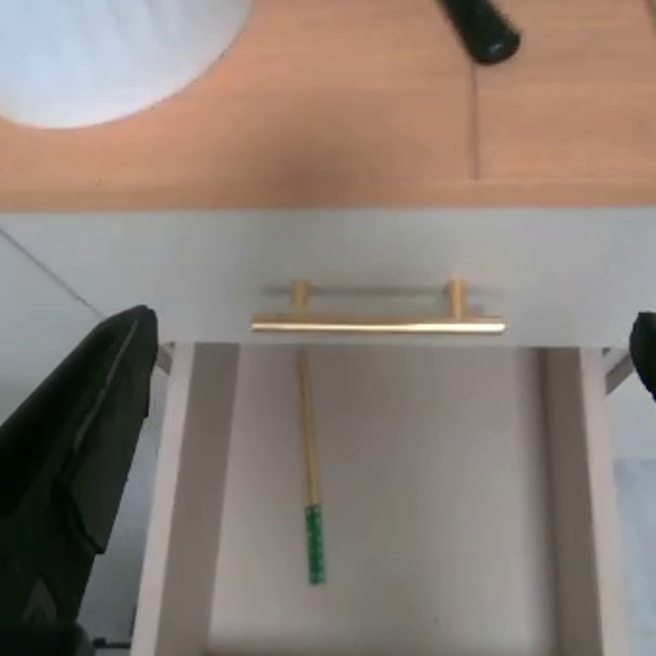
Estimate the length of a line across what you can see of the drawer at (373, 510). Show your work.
Actual size ≈ 35.5 cm
Edge pixels: (152, 510), (617, 512)
Apparent size = sqrt((617 - 152)^2 + (512 - 510)^2) = 465 px
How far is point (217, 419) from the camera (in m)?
0.59
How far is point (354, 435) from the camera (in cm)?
61.6
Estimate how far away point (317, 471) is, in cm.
61.4
